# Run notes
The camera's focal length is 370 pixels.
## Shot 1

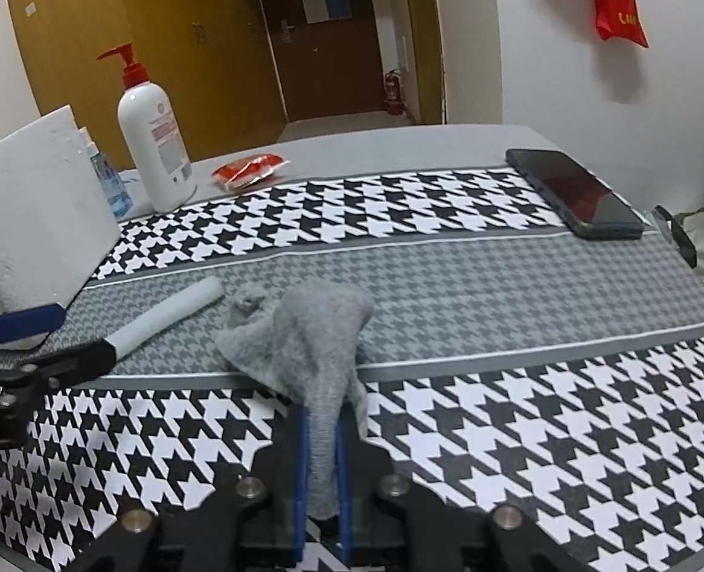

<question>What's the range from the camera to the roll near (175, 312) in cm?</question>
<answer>21.8 cm</answer>
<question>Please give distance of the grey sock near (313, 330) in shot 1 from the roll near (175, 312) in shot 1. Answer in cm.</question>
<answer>13.8 cm</answer>
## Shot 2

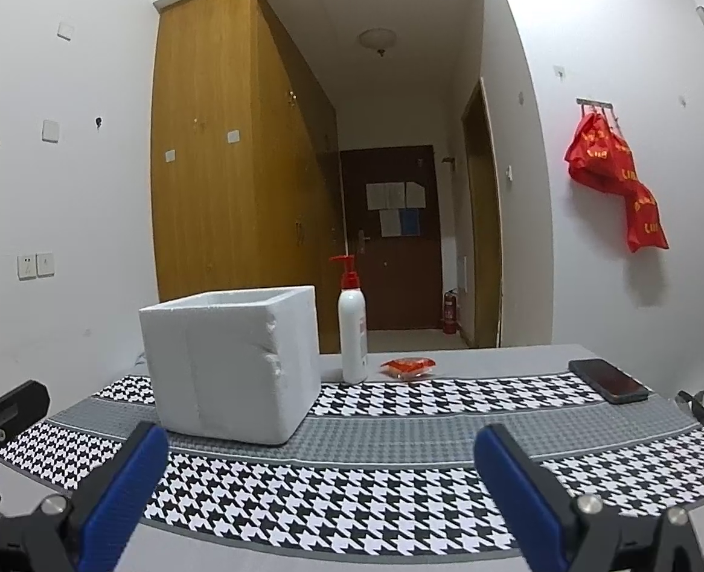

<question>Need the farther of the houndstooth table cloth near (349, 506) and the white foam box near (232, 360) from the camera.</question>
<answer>the white foam box</answer>
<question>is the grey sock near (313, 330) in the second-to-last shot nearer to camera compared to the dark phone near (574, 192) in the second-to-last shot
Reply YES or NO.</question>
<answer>YES</answer>
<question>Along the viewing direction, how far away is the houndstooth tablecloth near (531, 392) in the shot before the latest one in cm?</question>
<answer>15.5 cm</answer>
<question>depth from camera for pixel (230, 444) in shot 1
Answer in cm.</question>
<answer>15.1 cm</answer>
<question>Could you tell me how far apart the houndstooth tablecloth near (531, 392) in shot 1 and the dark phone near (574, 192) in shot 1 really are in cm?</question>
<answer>21.2 cm</answer>
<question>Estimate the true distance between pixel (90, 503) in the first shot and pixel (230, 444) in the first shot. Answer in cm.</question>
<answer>8.5 cm</answer>
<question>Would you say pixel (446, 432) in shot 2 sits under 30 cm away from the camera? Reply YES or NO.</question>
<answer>NO</answer>
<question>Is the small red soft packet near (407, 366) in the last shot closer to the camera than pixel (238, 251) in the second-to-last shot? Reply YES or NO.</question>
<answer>NO</answer>
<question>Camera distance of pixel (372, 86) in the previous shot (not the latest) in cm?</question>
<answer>340.1 cm</answer>
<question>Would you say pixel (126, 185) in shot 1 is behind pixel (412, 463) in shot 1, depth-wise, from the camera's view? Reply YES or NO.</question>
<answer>YES</answer>
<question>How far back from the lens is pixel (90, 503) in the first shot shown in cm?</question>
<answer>12.4 cm</answer>
